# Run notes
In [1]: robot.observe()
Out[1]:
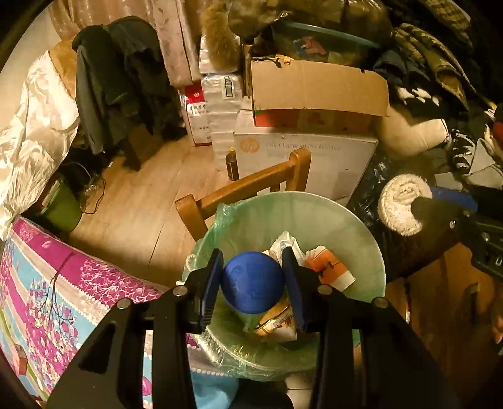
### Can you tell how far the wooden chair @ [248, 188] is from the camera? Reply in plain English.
Depth: 12.5 inches.

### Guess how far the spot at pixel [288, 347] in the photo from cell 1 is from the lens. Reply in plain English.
Its depth is about 8.8 inches.

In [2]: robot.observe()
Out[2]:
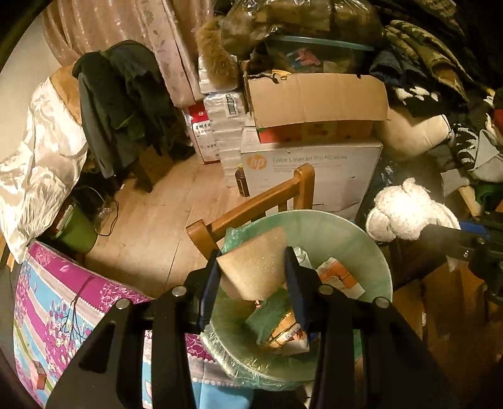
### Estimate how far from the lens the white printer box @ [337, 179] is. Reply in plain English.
That's 25.8 inches.

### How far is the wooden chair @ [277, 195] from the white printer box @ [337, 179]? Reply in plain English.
roughly 16.5 inches

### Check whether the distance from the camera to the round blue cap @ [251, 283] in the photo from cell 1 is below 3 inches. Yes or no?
No

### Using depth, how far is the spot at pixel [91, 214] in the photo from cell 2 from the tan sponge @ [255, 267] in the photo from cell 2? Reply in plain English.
Roughly 58.7 inches in a straight line.

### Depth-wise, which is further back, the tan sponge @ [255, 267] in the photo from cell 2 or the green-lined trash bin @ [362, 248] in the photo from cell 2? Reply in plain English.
Probably the green-lined trash bin.

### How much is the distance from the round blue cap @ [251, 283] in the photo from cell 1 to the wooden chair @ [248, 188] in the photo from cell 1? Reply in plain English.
8.9 inches

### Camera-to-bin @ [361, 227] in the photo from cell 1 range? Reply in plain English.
9.7 inches.

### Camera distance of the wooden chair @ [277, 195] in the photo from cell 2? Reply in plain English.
13.6 inches, roughly.

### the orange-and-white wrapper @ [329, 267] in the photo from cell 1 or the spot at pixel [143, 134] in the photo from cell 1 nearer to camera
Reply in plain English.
The nearer one is the orange-and-white wrapper @ [329, 267] in the photo from cell 1.

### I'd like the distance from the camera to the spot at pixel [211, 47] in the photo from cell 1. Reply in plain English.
20.7 inches from the camera.

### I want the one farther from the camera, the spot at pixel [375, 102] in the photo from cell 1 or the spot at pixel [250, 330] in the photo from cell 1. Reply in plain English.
The spot at pixel [375, 102] in the photo from cell 1 is further.

